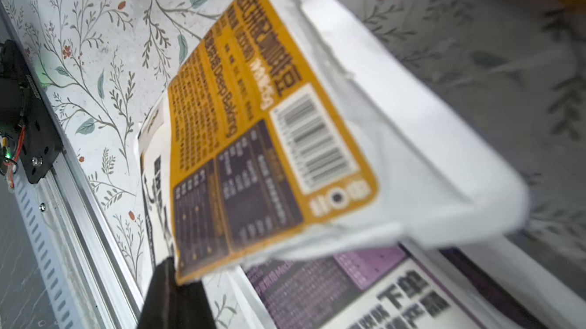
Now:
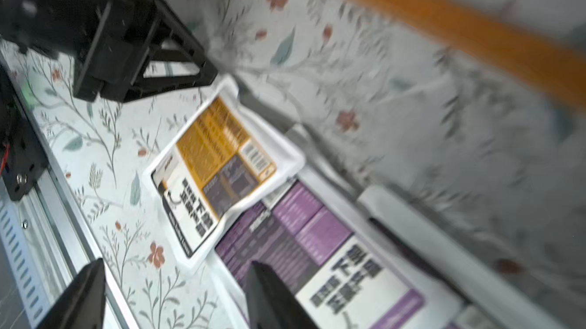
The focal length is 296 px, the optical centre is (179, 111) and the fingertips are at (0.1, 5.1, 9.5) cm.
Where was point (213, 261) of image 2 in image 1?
[232, 267]
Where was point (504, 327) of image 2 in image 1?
out of view
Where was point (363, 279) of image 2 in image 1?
[421, 315]
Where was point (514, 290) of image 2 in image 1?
out of view
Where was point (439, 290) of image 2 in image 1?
out of view
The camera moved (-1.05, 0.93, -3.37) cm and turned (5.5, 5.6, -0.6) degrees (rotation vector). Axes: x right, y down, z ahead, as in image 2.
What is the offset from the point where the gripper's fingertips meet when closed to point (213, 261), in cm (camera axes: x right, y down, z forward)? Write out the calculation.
Same point in image 1: (232, 267)
Lens distortion: small
Corrected for the turn = (232, 267) rotated by (-5.5, -5.6, 0.6) degrees = (203, 303)
Shift in y = 303 - 261 = 42 px
Pixels from centre = 303 - 111 = 192 px
Depth = (focal length * move down - pixels from centre * move ahead) / shift = (296 * 0.93 - 192 * (-3.37)) / 42 = (275.28 - (-647.04)) / 42 = 922.32 / 42 = 22.0 cm
Right of the camera ~ 2.5 cm
Down from the camera ~ 10.4 cm
Offset = (right, down, depth) - fingertips = (2.5, 10.4, 22.0) - (0.1, 5.1, 9.5) = (2.4, 5.3, 12.5) cm
Is that point where the fingertips would close? no
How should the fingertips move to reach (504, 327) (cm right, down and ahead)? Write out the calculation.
Same point in image 1: out of view, so can't triangulate
Depth by eye ~ 14.2 cm
Right of the camera ~ 15.6 cm
Down from the camera ~ 9.7 cm
Offset = (right, down, depth) - fingertips = (15.6, 9.7, 14.2) - (0.1, 5.1, 9.5) = (15.5, 4.6, 4.7) cm
Is that point where the fingertips would close? no
